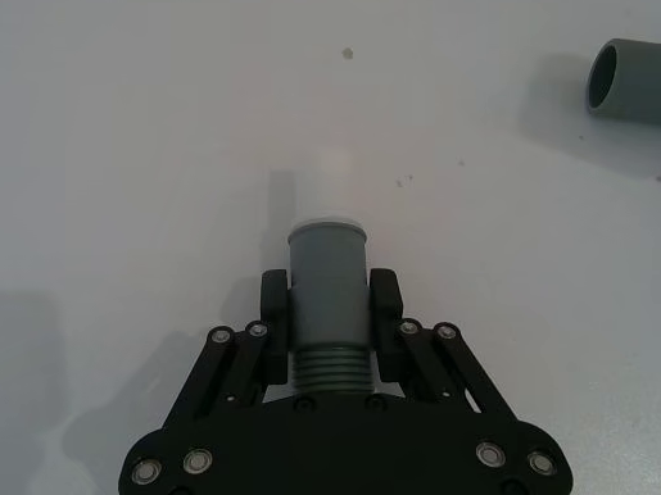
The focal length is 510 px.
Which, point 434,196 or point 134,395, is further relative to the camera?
point 434,196

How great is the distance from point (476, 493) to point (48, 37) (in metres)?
0.224

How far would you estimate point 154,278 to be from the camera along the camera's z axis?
0.563 feet

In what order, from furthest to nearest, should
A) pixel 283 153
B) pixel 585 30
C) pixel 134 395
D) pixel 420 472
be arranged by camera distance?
1. pixel 585 30
2. pixel 283 153
3. pixel 134 395
4. pixel 420 472

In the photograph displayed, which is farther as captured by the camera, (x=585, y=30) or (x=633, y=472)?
(x=585, y=30)

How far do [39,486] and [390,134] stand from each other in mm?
170

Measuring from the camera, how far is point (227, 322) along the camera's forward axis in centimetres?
16.9

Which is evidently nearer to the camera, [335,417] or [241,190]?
[335,417]

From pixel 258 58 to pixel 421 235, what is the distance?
10.2 cm

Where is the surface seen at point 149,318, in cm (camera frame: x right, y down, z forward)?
(-6.0, 2.4, 16.6)

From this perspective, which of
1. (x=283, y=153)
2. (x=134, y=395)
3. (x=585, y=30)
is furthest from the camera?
(x=585, y=30)

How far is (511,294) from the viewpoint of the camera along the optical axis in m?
0.185

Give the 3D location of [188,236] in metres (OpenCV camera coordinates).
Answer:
(-0.051, -0.004, 0.178)

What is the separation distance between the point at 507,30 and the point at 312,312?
17.0cm

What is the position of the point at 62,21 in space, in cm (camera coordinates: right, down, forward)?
(-11.5, -9.7, 20.7)

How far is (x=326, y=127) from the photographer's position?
0.202 meters

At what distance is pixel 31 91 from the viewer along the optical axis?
0.631 ft

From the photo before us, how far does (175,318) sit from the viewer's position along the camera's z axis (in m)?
0.168

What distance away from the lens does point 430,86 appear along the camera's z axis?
0.710 feet

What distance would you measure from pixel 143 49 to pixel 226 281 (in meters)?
0.109

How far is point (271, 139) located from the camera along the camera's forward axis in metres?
0.197

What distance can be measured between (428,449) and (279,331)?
0.199ft

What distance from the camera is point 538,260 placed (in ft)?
0.629
